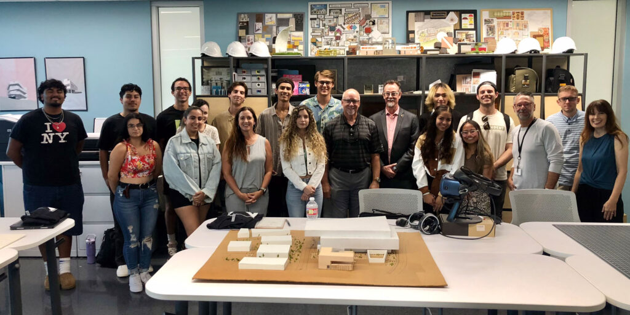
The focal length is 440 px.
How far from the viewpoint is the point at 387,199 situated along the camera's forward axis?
118 inches

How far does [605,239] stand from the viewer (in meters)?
2.24

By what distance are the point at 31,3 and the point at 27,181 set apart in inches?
150

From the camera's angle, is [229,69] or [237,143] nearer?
[237,143]

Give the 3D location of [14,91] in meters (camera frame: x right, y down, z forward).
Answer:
(-4.20, -0.92, 6.17)

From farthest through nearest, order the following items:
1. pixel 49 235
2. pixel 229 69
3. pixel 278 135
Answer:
pixel 229 69, pixel 278 135, pixel 49 235

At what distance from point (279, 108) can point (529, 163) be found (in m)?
2.18

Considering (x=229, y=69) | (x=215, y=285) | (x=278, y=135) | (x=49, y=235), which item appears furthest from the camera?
(x=229, y=69)

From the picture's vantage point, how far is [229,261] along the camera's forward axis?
190 cm

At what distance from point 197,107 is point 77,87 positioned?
360cm

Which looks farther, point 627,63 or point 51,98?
point 627,63

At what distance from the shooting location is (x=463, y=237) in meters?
2.30

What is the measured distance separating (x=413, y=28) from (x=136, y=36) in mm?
3706

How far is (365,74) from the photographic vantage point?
5484 mm

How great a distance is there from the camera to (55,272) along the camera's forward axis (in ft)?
8.92

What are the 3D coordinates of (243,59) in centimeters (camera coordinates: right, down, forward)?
(-85, -116, 526)

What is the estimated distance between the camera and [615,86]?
552 centimetres

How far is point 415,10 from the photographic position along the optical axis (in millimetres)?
5578

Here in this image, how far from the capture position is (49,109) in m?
3.50

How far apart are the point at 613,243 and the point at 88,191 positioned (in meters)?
4.14

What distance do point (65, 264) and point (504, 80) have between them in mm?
4662

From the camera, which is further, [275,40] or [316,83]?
[275,40]

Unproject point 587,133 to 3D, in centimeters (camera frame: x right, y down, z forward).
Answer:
(209, -18, 339)
